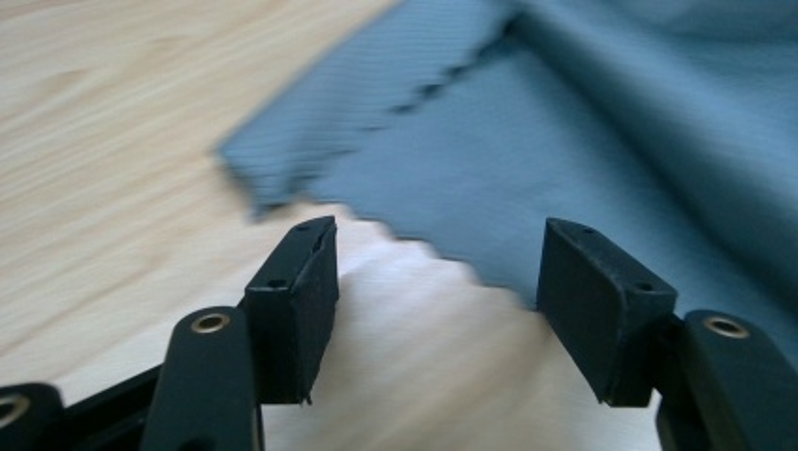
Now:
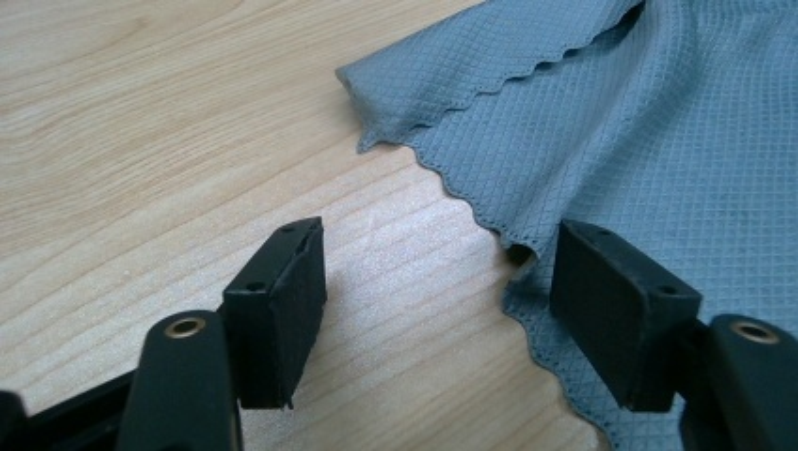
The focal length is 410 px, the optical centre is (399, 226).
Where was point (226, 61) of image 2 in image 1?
out of view
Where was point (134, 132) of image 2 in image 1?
out of view
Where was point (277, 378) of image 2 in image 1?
on the gripper
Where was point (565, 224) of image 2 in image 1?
on the gripper
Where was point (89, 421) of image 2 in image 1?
on the gripper
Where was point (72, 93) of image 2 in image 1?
out of view
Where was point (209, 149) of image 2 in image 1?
out of view
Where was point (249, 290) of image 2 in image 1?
on the gripper
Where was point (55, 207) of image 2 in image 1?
out of view
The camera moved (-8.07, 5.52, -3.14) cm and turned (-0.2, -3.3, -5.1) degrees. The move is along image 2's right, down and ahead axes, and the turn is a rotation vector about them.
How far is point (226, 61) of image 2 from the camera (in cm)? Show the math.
In image 1: out of view, so can't triangulate
Depth ≈ 15.5 cm
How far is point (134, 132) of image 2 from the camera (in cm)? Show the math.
In image 1: out of view, so can't triangulate
Depth ≈ 13.6 cm
